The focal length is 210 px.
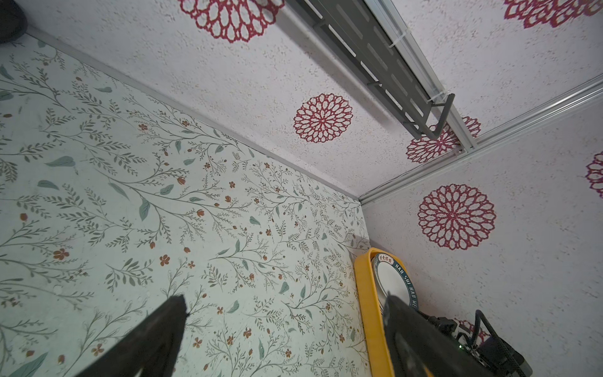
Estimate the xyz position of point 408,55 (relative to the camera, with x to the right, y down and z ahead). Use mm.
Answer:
(258, -255, 432)

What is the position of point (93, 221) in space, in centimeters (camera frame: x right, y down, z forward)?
(-28.9, 4.9, 32.0)

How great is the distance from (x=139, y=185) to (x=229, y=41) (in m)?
0.322

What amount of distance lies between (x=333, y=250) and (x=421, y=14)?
0.569 m

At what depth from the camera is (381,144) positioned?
2.319 ft

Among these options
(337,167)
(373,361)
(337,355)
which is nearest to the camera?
(337,355)

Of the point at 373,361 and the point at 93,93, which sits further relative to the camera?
the point at 373,361

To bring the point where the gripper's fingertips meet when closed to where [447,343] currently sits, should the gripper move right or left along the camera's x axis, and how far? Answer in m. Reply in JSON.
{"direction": "right", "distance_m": 0.050}

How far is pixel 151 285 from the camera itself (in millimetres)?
332

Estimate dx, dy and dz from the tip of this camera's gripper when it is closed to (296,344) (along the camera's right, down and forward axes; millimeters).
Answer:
(29, 265, 355)

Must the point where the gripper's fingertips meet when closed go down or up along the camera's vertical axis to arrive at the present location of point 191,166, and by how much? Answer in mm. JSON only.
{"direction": "up", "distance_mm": 94}

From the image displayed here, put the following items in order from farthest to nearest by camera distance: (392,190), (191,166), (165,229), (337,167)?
(392,190) → (337,167) → (191,166) → (165,229)

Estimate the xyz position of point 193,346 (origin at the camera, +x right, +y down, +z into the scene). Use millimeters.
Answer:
(-143, 238, 335)

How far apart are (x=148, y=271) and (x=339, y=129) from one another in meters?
0.579

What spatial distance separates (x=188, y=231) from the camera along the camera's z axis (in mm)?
403

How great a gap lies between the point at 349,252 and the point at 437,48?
22.20 inches

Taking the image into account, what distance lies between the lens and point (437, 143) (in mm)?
708

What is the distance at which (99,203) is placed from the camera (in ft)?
1.094

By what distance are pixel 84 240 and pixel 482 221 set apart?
3.152 ft

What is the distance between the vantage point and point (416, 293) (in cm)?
72.2

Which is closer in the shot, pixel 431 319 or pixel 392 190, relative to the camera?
pixel 431 319

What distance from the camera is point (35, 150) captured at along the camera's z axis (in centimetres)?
31.0

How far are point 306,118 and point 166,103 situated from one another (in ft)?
1.178

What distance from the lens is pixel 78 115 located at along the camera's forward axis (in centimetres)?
36.6

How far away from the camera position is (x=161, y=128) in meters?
0.456

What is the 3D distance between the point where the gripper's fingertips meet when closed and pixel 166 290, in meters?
0.331

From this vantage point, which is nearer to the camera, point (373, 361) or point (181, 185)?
point (181, 185)
